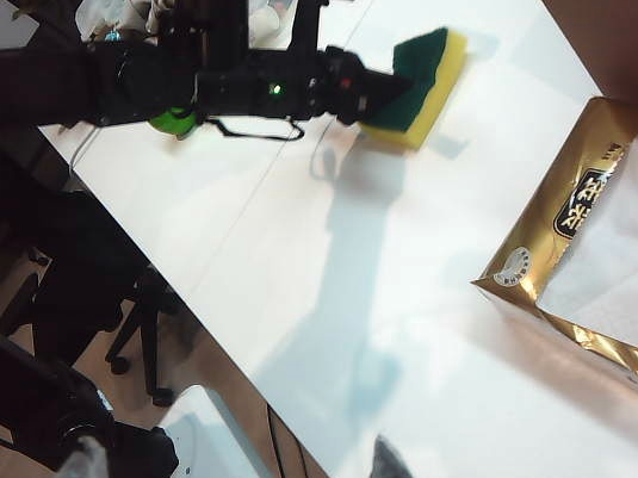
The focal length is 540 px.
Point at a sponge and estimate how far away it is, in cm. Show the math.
Location: (431, 59)
Opposite edges: (391, 141), (441, 27)
Span in pixels = √((441 - 391)² + (141 - 27)²) = 124 px
True span ≈ 10.6 cm
Distance from the camera = focal length · true span / span in pixels = 540 · 10.6 / 124 = 46.2 cm
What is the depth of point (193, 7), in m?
0.41
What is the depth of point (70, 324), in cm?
174.7
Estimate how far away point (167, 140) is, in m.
0.89
